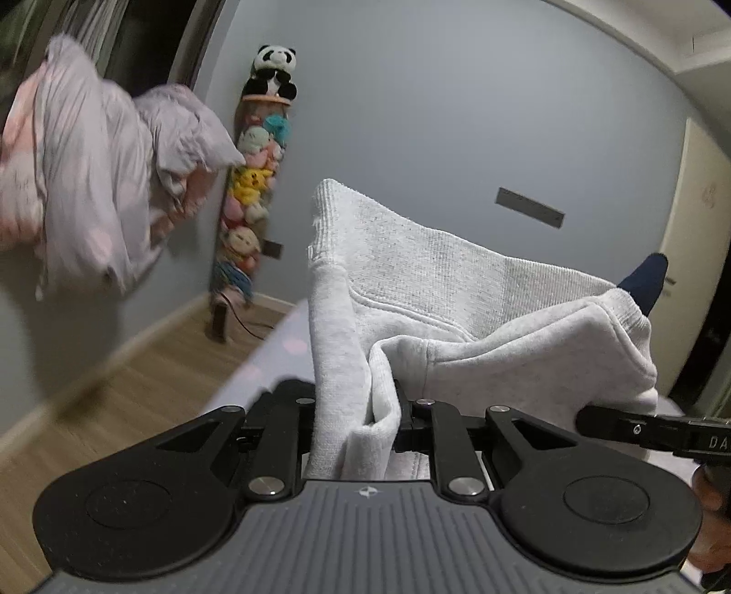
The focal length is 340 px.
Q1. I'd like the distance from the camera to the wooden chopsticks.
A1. I don't see the wooden chopsticks anywhere in the frame.

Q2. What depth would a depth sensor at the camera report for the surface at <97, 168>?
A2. About 0.55 m.

